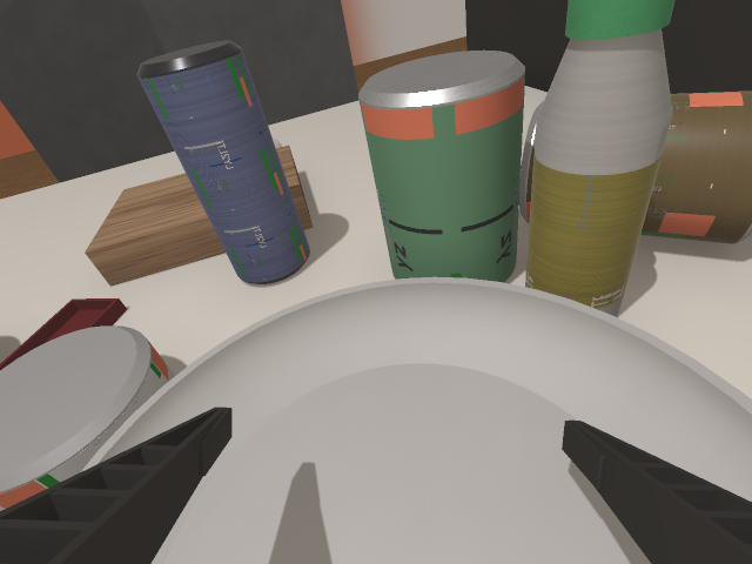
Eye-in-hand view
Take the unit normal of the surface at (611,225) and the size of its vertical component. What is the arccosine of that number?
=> 90 degrees.
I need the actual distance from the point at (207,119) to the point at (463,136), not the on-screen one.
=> 0.126m.
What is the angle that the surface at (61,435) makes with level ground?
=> 0 degrees.
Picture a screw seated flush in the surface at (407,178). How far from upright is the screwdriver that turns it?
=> 90 degrees.
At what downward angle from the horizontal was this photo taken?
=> 38 degrees.
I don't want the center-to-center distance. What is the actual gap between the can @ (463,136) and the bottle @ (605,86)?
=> 0.010m.
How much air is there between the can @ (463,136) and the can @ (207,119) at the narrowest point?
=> 0.061m.
